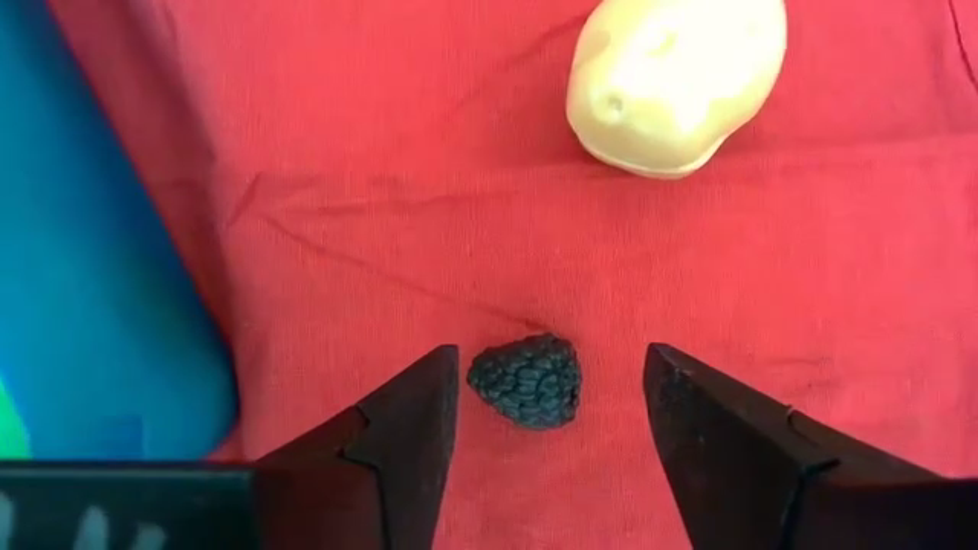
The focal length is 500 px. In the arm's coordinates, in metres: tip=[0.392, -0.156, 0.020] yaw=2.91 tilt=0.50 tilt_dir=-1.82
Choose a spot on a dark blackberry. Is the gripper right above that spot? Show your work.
Dark blackberry: pixel (527, 379)
Spot straight below the gripper: (536, 366)
Error right in the picture ≈ -0.001 m
Error up in the picture ≈ -0.003 m
Picture right, in the arm's axes = (cos(yaw), sin(yaw)) = (cos(2.91), sin(2.91)) = (-0.973, 0.230)
Picture up, in the arm's axes = (-sin(yaw), cos(yaw)) = (-0.230, -0.973)
Move = error right · picture right + error up · picture up = -0.001 · (-0.973, 0.230) + (-0.003) · (-0.230, -0.973) = (0.002, 0.003) m
Goal = tip + move = (0.392, -0.156) + (0.002, 0.003) = (0.394, -0.153) m
Distance to move = √(0.002² + 0.003²) = 0.004 m
Lined up (within 0.02 m)? 0.004 < 0.02, so yes
